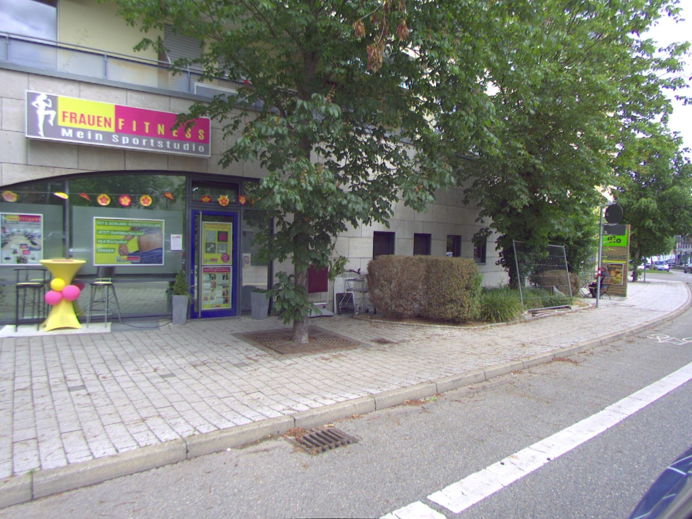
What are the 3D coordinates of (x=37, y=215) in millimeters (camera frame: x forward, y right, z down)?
(7435, -5434, -740)

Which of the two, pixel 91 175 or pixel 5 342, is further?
pixel 91 175

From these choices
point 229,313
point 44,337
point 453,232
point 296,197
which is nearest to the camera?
point 296,197

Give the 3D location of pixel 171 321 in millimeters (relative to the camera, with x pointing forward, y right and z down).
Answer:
(8256, -3381, 1150)

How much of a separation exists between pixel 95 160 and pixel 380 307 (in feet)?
20.6

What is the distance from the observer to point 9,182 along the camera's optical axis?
280 inches

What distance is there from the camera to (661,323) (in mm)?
11120

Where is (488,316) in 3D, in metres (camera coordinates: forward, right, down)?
(10.34, 3.39, 1.31)

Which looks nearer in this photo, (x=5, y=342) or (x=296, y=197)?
(x=296, y=197)

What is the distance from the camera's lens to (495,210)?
12.2m

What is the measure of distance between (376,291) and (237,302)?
12.2 ft

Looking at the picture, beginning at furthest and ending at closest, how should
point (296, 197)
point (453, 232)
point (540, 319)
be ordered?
point (453, 232)
point (540, 319)
point (296, 197)

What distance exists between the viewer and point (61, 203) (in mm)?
7536

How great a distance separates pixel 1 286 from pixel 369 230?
7650 millimetres

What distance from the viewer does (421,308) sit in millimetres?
9609

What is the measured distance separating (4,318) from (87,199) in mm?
2526

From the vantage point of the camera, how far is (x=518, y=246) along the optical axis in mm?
12226

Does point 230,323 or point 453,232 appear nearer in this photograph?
point 230,323

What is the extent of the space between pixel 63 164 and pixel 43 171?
33 centimetres

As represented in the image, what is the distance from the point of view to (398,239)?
1165cm

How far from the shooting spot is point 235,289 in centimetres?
917

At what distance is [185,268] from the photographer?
860cm

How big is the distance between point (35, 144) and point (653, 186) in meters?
33.1
